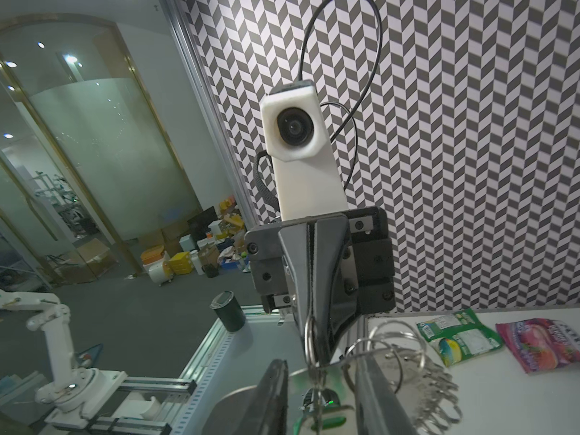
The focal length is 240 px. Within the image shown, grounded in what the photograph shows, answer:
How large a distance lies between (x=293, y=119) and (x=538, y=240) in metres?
0.729

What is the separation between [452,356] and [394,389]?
597 mm

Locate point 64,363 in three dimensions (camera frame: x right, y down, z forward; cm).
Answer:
(-58.7, 35.6, 66.9)

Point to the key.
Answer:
[333,418]

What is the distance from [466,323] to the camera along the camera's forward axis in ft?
1.968

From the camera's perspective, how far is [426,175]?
55.0cm

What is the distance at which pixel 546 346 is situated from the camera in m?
0.490

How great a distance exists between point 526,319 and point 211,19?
1003 millimetres

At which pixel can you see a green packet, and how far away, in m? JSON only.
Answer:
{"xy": [457, 334], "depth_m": 0.590}

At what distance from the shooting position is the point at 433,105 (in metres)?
0.493

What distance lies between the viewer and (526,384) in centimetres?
46.4

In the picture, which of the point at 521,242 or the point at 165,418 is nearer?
the point at 521,242

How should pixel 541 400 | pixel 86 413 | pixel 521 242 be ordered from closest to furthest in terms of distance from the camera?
pixel 541 400 < pixel 521 242 < pixel 86 413

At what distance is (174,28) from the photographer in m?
0.547

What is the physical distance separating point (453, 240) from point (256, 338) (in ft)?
2.139

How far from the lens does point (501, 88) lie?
452 millimetres

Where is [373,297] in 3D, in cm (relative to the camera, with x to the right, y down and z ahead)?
(5.9, 5.2, 16.3)

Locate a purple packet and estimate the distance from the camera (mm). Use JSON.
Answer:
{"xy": [551, 346], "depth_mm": 486}

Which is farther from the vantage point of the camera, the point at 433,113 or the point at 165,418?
the point at 165,418

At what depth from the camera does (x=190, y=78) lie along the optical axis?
0.579 m
